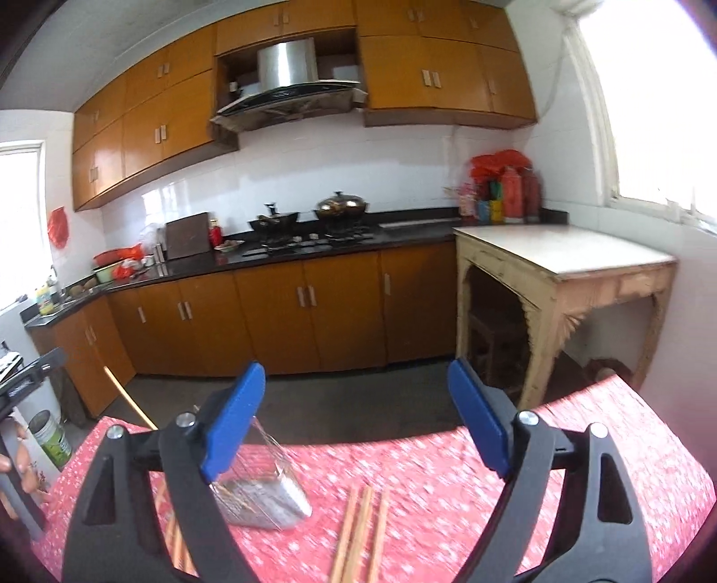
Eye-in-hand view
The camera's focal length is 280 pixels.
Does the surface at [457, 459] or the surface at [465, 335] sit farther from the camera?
The surface at [465, 335]
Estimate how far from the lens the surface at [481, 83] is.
117.1 cm
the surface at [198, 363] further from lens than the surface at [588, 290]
Yes
